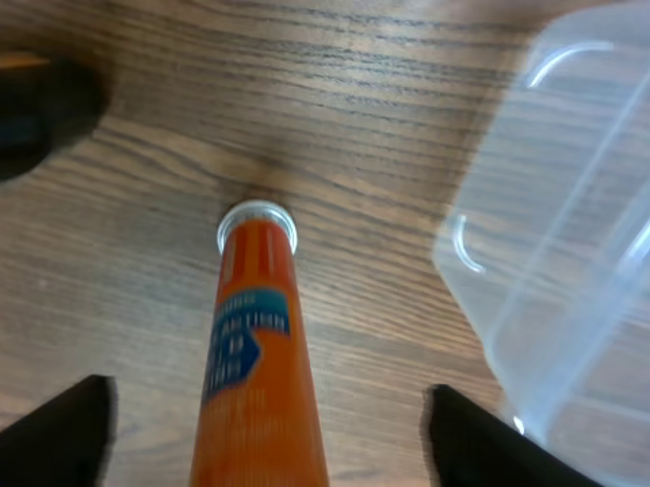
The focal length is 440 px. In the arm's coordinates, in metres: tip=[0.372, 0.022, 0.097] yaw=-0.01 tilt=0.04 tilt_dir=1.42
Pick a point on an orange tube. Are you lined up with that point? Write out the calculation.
Orange tube: pixel (259, 448)
Going straight down, the gripper lands at: (263, 400)
Gap right in the image ≈ -0.001 m
Gap up in the image ≈ 0.002 m
Image right, in the arm's axes = (cos(yaw), sin(yaw)) = (cos(-0.01), sin(-0.01)) = (1.000, -0.010)
Image up, in the arm's axes = (-sin(yaw), cos(yaw)) = (0.010, 1.000)
Move = gap right × image right + gap up × image up = -0.001 × (1.000, -0.010) + 0.002 × (0.010, 1.000) = (-0.001, 0.002) m
Goal = tip + move = (0.372, 0.022) + (-0.001, 0.002) = (0.371, 0.024) m
Distance to move = √((-0.001)² + 0.002²) = 0.002 m
Lined up (within 0.02 m)? 0.002 < 0.02, so yes
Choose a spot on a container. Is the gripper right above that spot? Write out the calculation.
Container: pixel (566, 256)
Going straight down, the gripper lands at: (263, 400)
Gap right in the image ≈ 0.136 m
Gap up in the image ≈ -0.015 m, ignoring height (the point only appears above the landing spot because of the viewpoint)
Image right, in the arm's axes = (cos(yaw), sin(yaw)) = (cos(-0.01), sin(-0.01)) = (1.000, -0.010)
Image up, in the arm's axes = (-sin(yaw), cos(yaw)) = (0.010, 1.000)
Move = gap right × image right + gap up × image up = 0.136 × (1.000, -0.010) + (-0.015) × (0.010, 1.000) = (0.136, -0.016) m
Goal = tip + move = (0.372, 0.022) + (0.136, -0.016) = (0.508, 0.006) m
Distance to move = √(0.136² + (-0.016)²) = 0.137 m
Lined up (within 0.02 m)? 0.137 ≥ 0.02, so no
